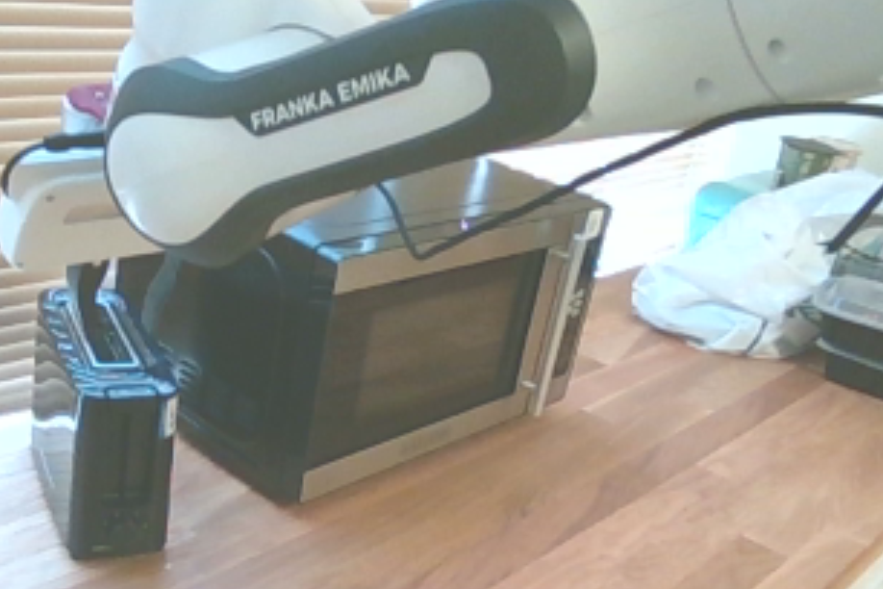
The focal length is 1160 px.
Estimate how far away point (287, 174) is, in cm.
49.8
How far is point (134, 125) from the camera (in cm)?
52.8
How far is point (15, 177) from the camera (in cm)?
66.2
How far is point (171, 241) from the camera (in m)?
0.545
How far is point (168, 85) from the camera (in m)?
0.520
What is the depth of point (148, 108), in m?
0.522
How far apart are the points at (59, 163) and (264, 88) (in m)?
0.224
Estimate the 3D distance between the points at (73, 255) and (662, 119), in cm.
39.9
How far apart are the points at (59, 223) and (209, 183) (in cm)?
20.4
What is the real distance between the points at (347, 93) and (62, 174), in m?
0.259
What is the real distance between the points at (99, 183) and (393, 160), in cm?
26.8
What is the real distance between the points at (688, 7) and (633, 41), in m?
0.022
